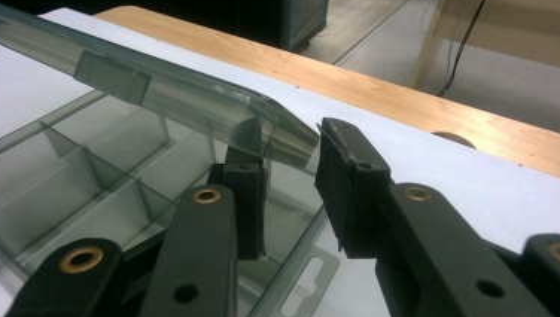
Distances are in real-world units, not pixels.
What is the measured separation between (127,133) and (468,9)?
1349mm

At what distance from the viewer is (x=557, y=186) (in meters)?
0.245

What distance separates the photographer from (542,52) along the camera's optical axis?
1.147 m

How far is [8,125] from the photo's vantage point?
0.270 m

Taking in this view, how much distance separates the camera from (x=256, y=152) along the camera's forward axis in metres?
0.093

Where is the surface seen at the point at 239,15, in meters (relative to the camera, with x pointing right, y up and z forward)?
(-0.183, 0.637, 1.427)

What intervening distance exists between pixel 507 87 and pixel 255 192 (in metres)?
2.058

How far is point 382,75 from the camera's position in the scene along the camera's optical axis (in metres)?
1.783

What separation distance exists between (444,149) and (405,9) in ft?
8.814

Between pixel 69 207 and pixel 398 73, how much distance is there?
1.844m

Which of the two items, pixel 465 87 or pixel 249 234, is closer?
pixel 249 234

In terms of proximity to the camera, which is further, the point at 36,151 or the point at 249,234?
the point at 36,151

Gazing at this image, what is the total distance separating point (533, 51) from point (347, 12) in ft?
5.099

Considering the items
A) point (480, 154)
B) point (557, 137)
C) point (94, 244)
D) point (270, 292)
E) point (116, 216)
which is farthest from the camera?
point (557, 137)

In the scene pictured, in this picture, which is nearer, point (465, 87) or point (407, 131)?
point (407, 131)

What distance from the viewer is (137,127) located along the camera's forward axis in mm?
227

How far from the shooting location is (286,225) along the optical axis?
0.209 meters

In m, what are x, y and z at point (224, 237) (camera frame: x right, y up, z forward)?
(-0.011, -0.015, 0.061)

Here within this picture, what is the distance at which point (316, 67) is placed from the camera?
15.99 inches

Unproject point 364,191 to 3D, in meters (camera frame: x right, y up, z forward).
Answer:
(0.020, -0.008, 0.079)

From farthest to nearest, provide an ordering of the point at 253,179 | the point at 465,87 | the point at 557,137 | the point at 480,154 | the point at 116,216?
the point at 465,87, the point at 557,137, the point at 480,154, the point at 116,216, the point at 253,179

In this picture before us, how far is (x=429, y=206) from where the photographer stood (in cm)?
7.0

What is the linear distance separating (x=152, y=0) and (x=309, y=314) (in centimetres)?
112.2
